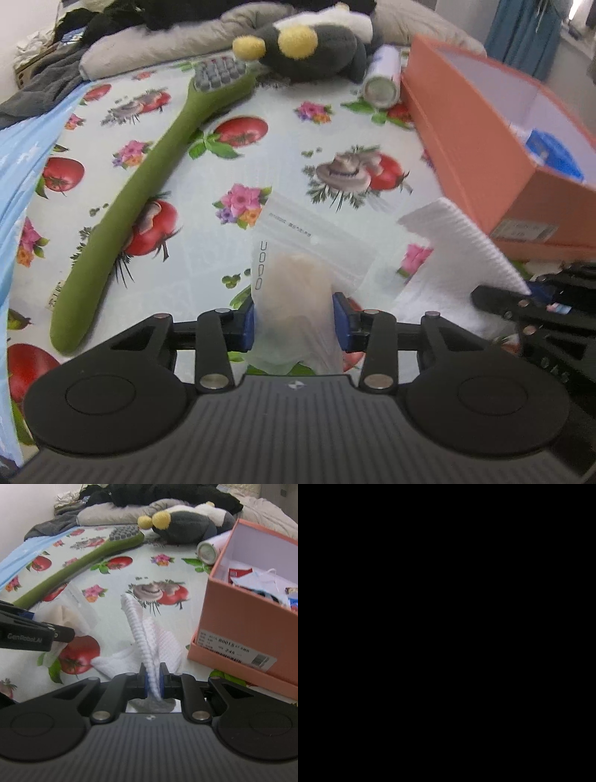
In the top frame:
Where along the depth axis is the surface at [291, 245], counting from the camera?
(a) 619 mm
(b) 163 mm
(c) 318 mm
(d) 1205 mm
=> b
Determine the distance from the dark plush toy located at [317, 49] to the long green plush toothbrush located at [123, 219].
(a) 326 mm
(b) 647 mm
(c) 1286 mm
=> a
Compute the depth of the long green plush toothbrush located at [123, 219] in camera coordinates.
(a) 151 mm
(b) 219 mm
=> b
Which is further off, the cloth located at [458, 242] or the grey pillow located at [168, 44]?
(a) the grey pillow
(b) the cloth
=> a
